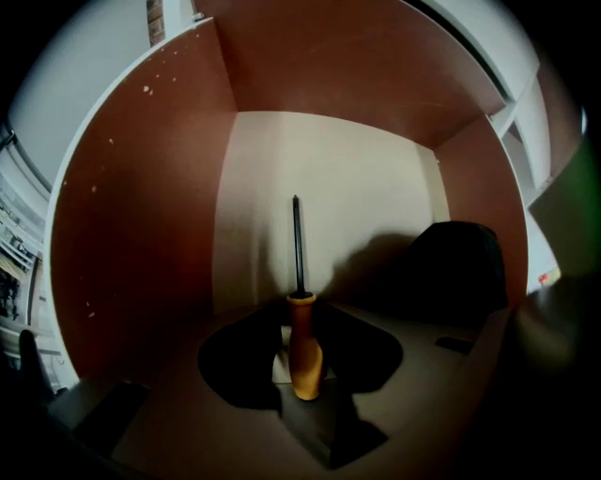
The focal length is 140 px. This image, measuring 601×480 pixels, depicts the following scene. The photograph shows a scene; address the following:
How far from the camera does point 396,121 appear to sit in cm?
11.6

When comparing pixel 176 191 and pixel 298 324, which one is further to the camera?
pixel 298 324

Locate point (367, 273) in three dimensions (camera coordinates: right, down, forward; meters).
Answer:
(0.055, 0.030, 0.107)

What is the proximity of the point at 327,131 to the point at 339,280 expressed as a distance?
0.140m

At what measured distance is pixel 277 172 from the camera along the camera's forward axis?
0.109m

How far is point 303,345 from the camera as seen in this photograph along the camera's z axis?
0.091 metres

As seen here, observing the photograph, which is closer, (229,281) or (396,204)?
(229,281)

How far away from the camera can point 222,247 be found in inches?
3.90

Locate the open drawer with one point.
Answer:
[142, 234]

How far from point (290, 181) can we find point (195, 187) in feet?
0.228

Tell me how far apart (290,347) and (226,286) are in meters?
0.068

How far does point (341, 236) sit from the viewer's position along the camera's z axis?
0.109 metres

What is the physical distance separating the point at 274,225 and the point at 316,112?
5.08 inches

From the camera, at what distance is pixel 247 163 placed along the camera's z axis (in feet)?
0.351

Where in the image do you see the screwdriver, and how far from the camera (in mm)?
(305, 352), 90 mm

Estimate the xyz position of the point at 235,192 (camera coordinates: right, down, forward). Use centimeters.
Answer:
(-5.1, -3.5, 10.4)

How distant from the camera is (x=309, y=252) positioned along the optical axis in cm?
10.5

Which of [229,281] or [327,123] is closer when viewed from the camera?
[229,281]

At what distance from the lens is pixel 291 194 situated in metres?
0.108
